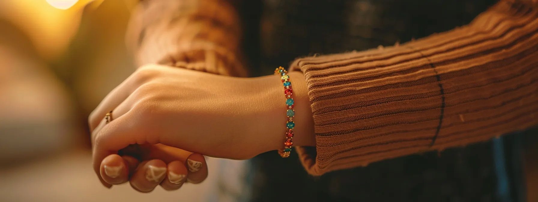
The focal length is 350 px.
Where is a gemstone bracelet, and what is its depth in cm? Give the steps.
Position in the image: (288, 112)
Endpoints: (283, 68), (288, 156)
Apparent size = sqrt((288 - 283)^2 + (156 - 68)^2) = 88 px
Physical size: about 6.0 cm
Depth = focal length * physical size / apparent size = 350 * 6.0 / 88 = 23.9 cm
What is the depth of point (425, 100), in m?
0.234
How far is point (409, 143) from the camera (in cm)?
24.9
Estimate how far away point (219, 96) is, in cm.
23.7
